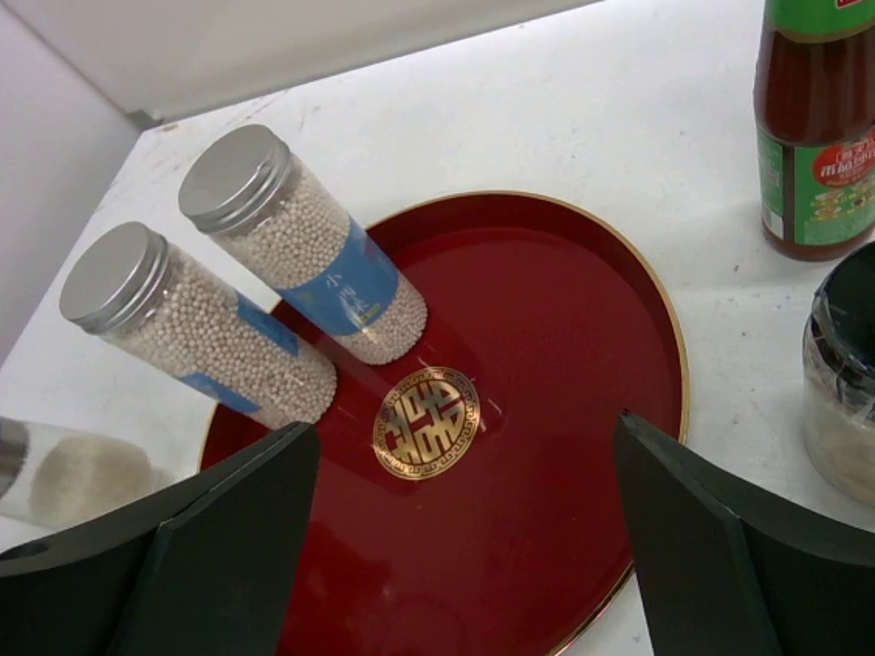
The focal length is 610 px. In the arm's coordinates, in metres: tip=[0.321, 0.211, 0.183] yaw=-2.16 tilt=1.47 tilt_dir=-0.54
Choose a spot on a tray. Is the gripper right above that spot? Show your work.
Tray: at (558, 488)
Going straight down, the gripper lands at: (621, 572)
Offset right in the picture ≈ -0.027 m
Offset up in the picture ≈ 0.046 m
Picture right, in the arm's axes = (cos(yaw), sin(yaw)) = (cos(-2.16), sin(-2.16)) = (-0.556, -0.831)
Picture up, in the arm's axes = (-sin(yaw), cos(yaw)) = (0.831, -0.556)
Move = offset right × picture right + offset up × picture up = -0.027 × (-0.556, -0.831) + 0.046 × (0.831, -0.556) = (0.053, -0.003) m
Target = tip + move = (0.321, 0.211) + (0.053, -0.003) = (0.374, 0.208) m
Distance to move = √(0.053² + (-0.003)²) = 0.053 m
Lined up (within 0.02 m)? 0.053 ≥ 0.02, so no
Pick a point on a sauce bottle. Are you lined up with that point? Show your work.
Sauce bottle: at (827, 132)
Going straight down, the gripper lands at: (621, 572)
Offset right in the picture ≈ 0.121 m
Offset up in the picture ≈ 0.134 m
Picture right, in the arm's axes = (cos(yaw), sin(yaw)) = (cos(-2.16), sin(-2.16)) = (-0.556, -0.831)
Picture up, in the arm's axes = (-sin(yaw), cos(yaw)) = (0.831, -0.556)
Move = offset right × picture right + offset up × picture up = 0.121 × (-0.556, -0.831) + 0.134 × (0.831, -0.556) = (0.044, -0.175) m
Target = tip + move = (0.321, 0.211) + (0.044, -0.175) = (0.365, 0.036) m
Distance to move = √(0.044² + (-0.175)²) = 0.180 m
Lined up (within 0.02 m)? 0.180 ≥ 0.02, so no
